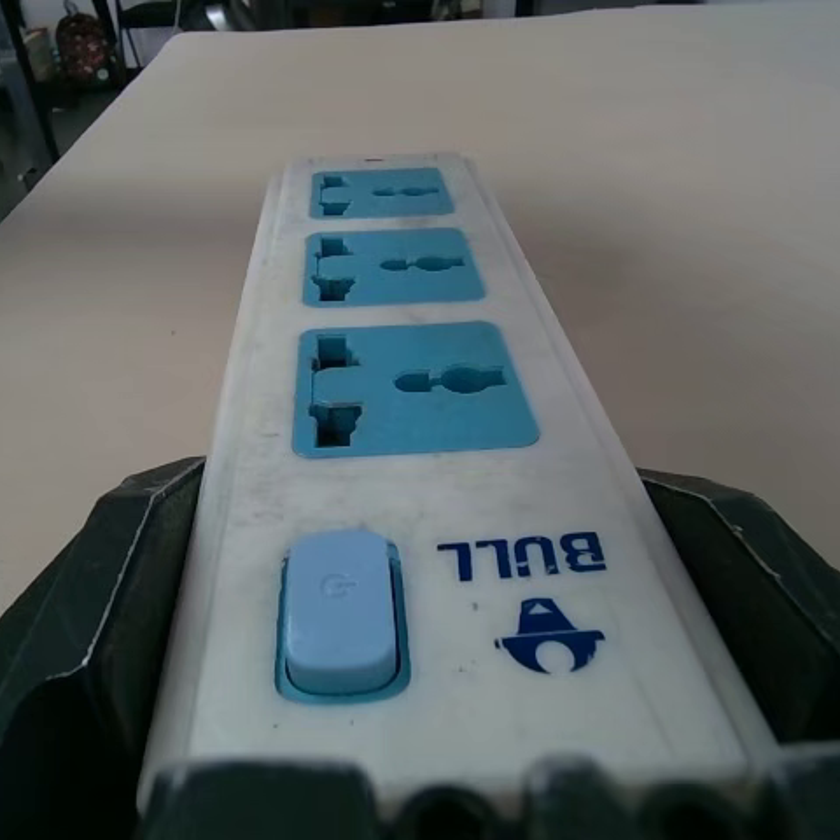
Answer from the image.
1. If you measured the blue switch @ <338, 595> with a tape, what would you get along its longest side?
~0.017 m
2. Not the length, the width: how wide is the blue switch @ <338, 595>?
~0.011 m
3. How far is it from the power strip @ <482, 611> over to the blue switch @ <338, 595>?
~0.015 m
